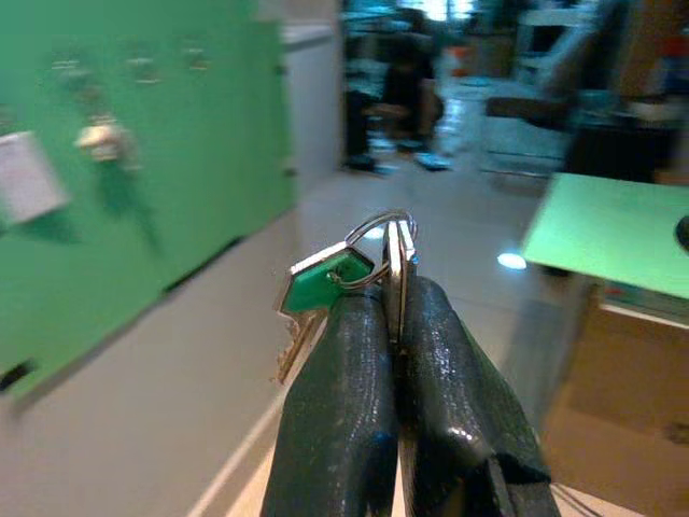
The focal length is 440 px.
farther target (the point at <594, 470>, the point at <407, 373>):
point at <594, 470>
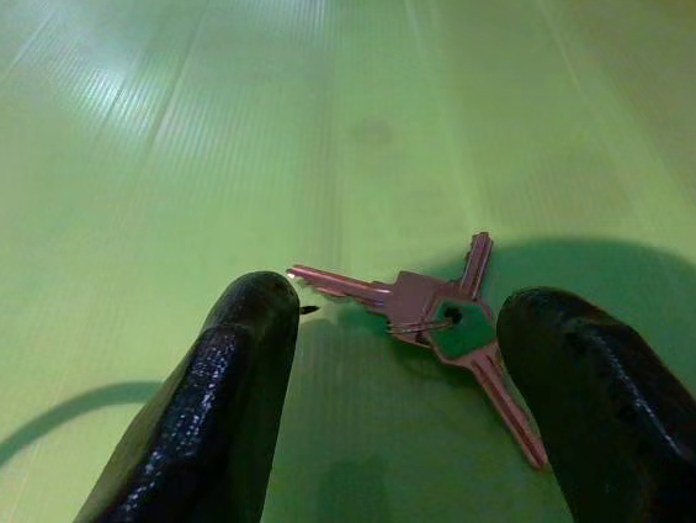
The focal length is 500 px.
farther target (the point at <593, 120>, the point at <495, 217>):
point at <593, 120>
